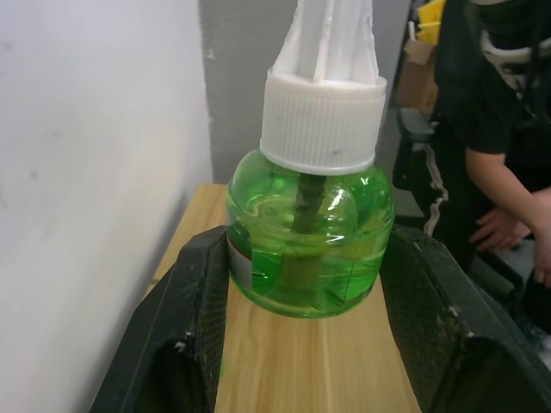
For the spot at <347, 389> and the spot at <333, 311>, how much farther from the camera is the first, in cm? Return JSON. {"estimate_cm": 21.4}
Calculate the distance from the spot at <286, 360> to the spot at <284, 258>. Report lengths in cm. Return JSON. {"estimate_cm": 27.8}
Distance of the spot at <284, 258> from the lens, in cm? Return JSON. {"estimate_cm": 7.6}
